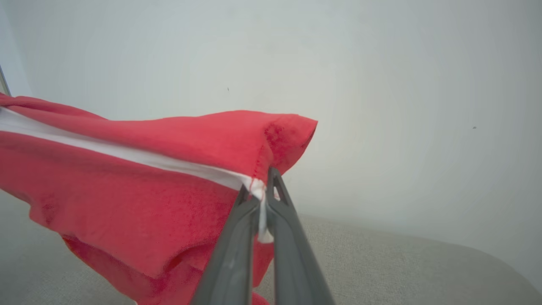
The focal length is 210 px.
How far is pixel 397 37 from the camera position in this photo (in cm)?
39.0

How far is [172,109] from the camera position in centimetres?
60.3

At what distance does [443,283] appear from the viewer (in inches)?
11.33

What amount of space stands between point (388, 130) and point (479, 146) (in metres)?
0.175

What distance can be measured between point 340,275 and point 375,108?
0.333 meters

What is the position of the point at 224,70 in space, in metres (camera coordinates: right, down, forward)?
(-0.113, -0.204, 0.518)

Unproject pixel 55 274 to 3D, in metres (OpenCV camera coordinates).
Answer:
(-0.282, 0.161, 0.256)

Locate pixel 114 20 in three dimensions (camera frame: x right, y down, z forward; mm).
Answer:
(-438, -373, 565)

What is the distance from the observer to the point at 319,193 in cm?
54.7

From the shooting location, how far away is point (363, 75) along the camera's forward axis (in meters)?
0.429

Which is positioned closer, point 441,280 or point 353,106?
point 441,280

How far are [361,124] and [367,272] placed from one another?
0.295 m

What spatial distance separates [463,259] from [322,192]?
0.956ft

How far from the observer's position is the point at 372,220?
52.4 centimetres

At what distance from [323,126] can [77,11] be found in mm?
750

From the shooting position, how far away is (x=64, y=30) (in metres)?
0.567

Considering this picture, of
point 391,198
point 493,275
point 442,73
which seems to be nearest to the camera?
point 493,275

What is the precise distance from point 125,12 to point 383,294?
0.832 metres

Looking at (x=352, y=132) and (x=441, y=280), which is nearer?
(x=441, y=280)

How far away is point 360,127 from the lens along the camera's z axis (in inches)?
18.30

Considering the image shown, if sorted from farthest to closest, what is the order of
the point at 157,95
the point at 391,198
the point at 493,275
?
1. the point at 157,95
2. the point at 391,198
3. the point at 493,275

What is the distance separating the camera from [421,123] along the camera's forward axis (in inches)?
16.67
